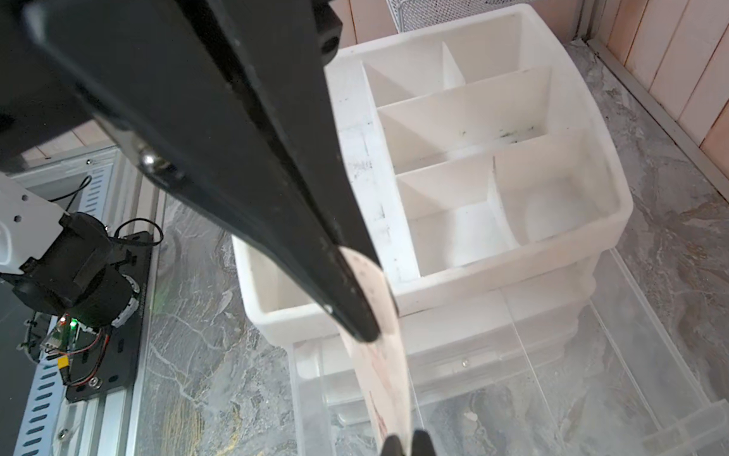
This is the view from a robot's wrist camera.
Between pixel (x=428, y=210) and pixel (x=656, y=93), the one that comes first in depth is pixel (x=428, y=210).
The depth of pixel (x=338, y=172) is 83 mm.
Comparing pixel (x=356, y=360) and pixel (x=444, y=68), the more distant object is pixel (x=444, y=68).
